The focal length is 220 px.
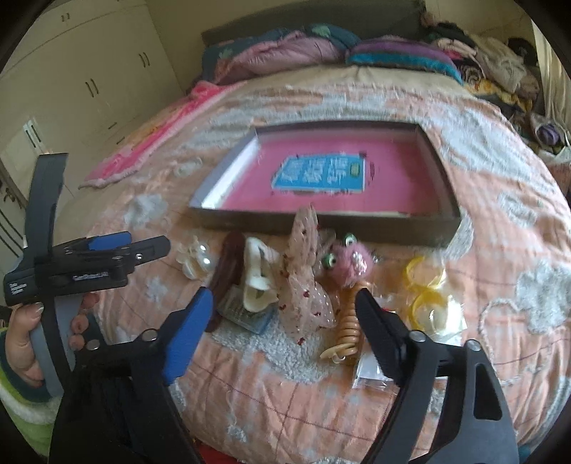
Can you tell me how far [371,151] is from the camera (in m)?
0.303

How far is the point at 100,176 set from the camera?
0.673m

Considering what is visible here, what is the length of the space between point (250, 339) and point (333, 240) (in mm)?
117

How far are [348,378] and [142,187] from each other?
1.763 feet

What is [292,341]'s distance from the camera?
0.171 metres

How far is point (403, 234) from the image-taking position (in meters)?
0.183

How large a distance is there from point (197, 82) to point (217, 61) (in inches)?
7.58

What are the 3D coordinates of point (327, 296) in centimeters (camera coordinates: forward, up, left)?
(18.6, -5.5, -3.8)

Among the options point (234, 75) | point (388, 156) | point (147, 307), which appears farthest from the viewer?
point (234, 75)

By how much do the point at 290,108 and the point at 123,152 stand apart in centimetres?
79.0

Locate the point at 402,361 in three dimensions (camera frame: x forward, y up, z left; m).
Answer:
(0.060, -0.046, -0.043)

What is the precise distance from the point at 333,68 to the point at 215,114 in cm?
69.6

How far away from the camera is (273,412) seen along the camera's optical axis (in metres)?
0.133

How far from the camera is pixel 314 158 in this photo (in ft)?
1.044

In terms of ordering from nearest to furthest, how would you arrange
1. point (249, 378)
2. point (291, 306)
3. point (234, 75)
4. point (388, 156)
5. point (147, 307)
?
point (291, 306)
point (249, 378)
point (147, 307)
point (388, 156)
point (234, 75)

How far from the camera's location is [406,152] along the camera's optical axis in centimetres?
28.3

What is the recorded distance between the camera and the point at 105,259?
0.108m

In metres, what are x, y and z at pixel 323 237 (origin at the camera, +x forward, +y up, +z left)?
(0.198, -0.003, -0.036)

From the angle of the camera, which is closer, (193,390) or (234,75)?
(193,390)

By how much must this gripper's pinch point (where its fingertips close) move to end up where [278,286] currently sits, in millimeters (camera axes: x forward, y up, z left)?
(31, -3, 5)

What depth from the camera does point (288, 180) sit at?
0.295 metres

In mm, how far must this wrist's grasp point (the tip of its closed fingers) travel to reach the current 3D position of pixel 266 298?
44

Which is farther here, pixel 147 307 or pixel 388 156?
pixel 388 156

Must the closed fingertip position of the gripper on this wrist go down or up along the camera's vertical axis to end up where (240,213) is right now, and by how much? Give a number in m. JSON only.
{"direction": "up", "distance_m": 0.058}

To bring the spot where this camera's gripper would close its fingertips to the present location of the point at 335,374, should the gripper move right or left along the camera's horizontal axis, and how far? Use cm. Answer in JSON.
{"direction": "right", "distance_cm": 4.0}

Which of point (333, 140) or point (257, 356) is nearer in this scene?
point (257, 356)

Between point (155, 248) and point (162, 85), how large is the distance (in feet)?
9.646
